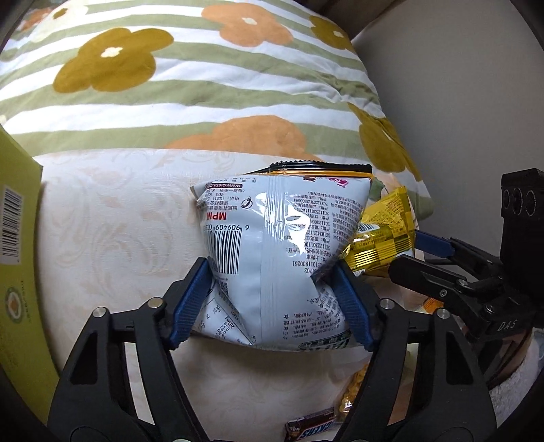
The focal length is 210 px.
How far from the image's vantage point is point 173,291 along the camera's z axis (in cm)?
8.0

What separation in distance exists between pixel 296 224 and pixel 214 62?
0.480 metres

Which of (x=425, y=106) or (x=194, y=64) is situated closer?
(x=194, y=64)

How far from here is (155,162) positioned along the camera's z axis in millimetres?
133

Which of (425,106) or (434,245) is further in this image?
(425,106)

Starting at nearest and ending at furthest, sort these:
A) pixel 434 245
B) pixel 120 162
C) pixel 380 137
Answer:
pixel 120 162, pixel 434 245, pixel 380 137

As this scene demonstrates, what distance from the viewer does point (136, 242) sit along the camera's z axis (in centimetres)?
11.5

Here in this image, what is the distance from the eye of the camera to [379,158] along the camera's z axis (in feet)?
1.457

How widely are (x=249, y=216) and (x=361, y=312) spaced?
2.53 inches

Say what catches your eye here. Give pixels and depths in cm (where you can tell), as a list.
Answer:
- white snack bag (282, 231): 9.1 cm
- yellow-green box (17, 272)
- striped flowered quilt (204, 85): 36.7 cm
- cream floral cloth (112, 231): 10.9 cm

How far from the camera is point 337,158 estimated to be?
0.386 meters

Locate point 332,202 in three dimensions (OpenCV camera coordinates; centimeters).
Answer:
(2.9, -0.3, 10.0)

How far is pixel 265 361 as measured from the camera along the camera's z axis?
12.8cm

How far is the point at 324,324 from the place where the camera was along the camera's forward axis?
85mm

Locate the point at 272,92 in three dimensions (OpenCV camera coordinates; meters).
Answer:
(-0.001, -0.274, 0.439)

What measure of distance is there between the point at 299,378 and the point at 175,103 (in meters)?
0.448

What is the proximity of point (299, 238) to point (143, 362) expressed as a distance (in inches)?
3.08

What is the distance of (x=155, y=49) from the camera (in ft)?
1.069
